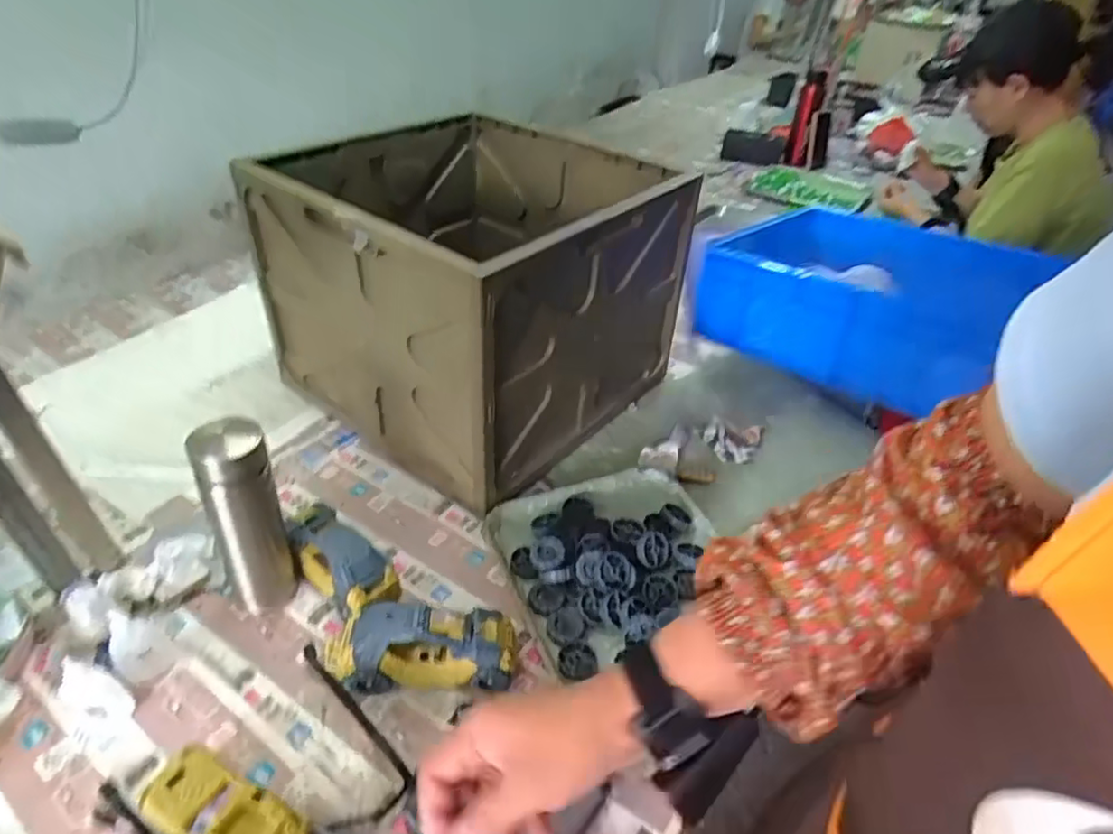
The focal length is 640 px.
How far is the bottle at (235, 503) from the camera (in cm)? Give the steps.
Opposite edges: (217, 418), (276, 608)
Physical size ~ 19.4 cm
Size in pixels = sqrt((276 - 217)**2 + (608 - 418)**2) = 199 px
Distance from the camera = focal length * physical size / size in pixels = 640 * 19.4 / 199 = 62.4 cm
